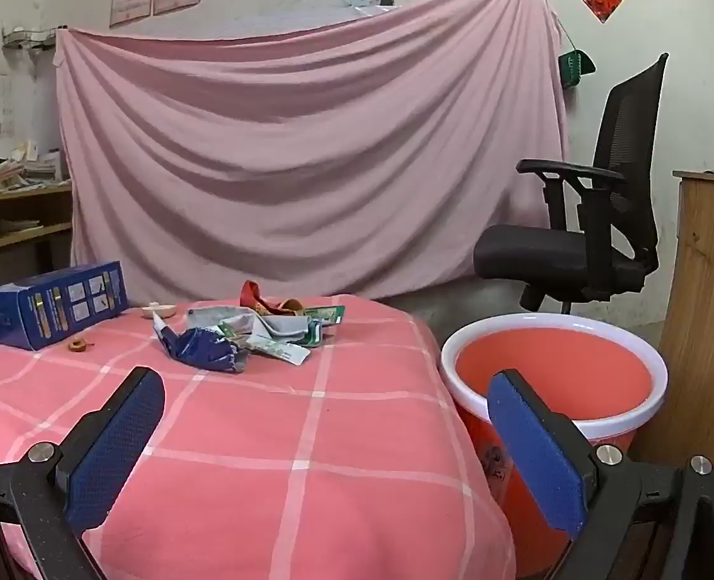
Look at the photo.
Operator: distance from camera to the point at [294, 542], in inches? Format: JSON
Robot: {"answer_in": 6.2}
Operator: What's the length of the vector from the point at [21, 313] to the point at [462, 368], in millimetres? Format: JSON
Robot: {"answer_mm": 518}
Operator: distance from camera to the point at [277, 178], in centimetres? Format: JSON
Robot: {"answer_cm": 117.4}
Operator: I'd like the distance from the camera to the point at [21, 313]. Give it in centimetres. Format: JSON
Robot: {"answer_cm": 31.6}
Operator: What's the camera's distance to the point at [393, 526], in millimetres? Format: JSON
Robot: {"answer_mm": 173}
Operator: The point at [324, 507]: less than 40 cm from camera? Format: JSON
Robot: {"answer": true}
